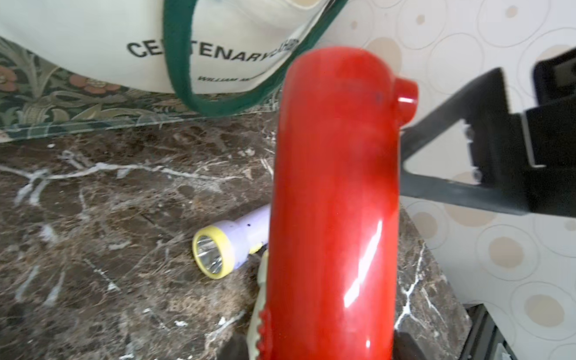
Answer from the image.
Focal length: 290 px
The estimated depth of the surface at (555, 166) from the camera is 12.2 cm.
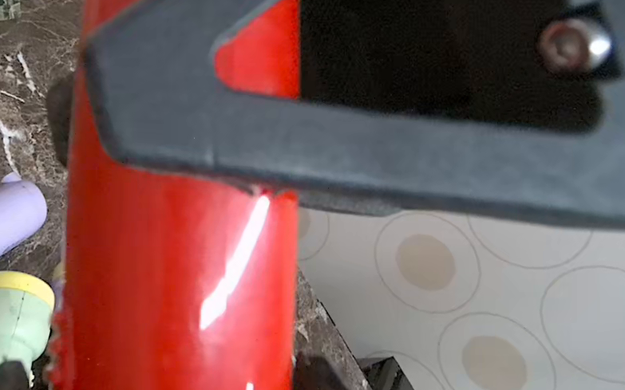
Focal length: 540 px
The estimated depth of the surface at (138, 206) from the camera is 7.0 cm.
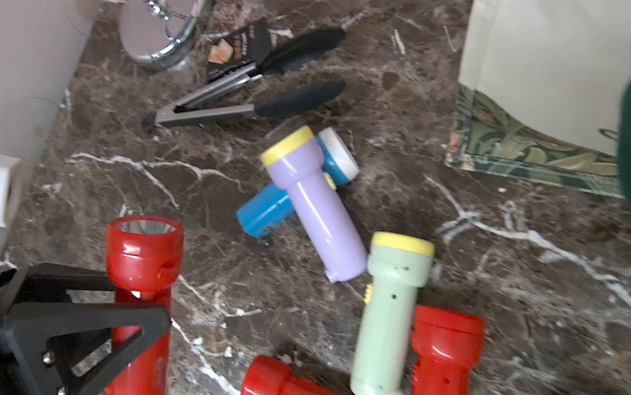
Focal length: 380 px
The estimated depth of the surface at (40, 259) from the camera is 48.3 cm.
